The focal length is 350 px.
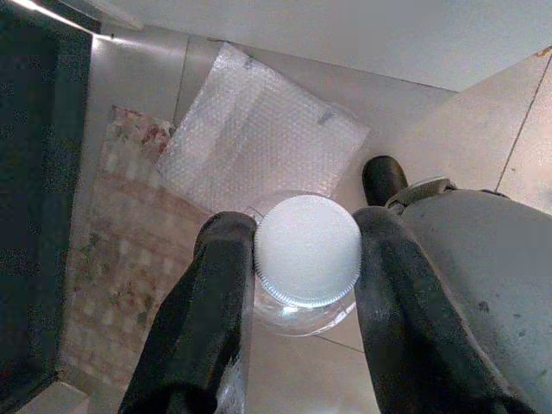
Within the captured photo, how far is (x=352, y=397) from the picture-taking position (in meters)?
0.706

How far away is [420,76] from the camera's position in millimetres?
533

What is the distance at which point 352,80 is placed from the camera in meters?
0.593

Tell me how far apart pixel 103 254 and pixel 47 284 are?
153 millimetres

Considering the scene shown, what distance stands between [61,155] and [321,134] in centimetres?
53.9

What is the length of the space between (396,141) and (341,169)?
10.5cm

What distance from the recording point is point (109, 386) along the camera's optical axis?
83.9cm

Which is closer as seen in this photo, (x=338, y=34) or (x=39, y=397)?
(x=338, y=34)

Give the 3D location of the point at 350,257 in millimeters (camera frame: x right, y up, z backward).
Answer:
(18, -13, -89)

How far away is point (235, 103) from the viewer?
63.4 cm

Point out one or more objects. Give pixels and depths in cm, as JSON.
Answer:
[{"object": "white ribbed cap", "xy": [308, 250], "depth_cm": 8.8}]

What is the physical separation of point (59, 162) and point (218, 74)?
392 mm

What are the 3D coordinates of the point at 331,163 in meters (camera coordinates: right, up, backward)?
(0.093, 0.075, -0.619)

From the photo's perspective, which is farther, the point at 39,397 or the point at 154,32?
the point at 39,397

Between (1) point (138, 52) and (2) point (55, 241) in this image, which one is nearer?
(1) point (138, 52)

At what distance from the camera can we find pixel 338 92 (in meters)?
0.601

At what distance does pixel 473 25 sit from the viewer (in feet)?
1.087

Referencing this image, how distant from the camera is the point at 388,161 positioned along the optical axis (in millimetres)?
594
